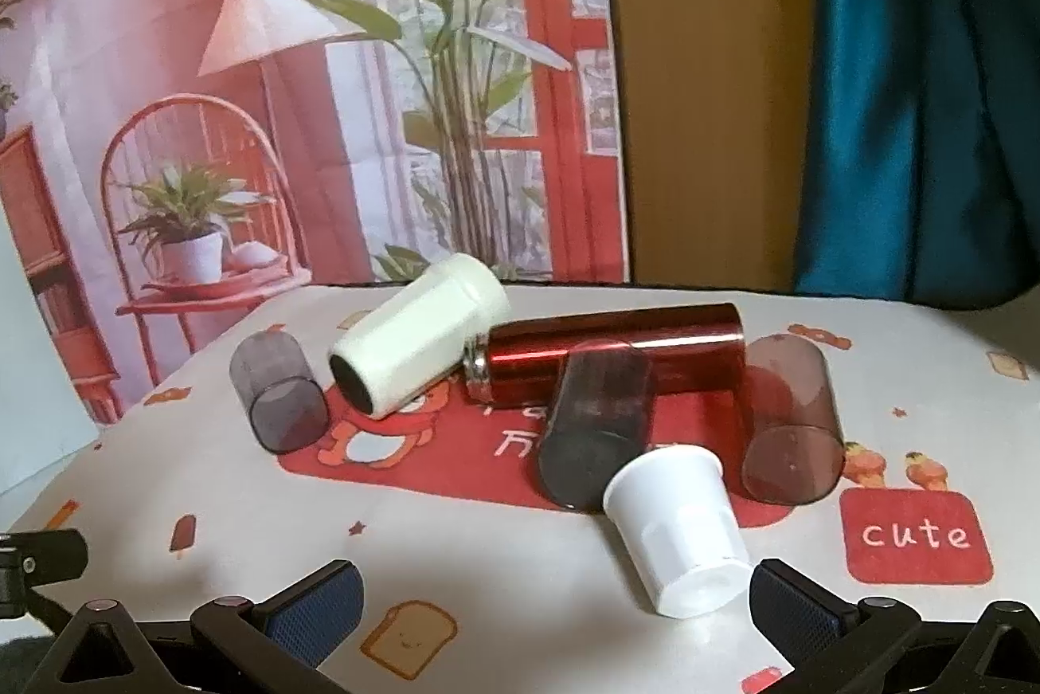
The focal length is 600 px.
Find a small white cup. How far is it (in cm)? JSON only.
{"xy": [677, 533], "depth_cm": 26.7}
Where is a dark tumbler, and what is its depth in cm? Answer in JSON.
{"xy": [597, 441], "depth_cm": 32.4}
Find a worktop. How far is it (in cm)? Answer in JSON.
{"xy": [506, 585], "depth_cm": 31.4}
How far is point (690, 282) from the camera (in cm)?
75.9
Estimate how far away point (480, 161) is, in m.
0.763
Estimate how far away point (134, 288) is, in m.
0.902
